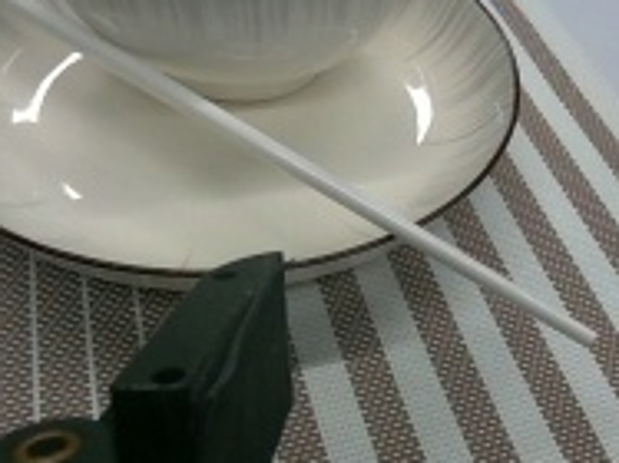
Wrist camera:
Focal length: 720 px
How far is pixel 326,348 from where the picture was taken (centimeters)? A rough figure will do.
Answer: 19
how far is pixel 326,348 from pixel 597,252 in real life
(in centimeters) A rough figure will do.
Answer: 9
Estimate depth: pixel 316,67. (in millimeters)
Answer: 220
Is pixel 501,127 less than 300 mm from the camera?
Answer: Yes
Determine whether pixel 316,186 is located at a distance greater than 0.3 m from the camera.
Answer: No
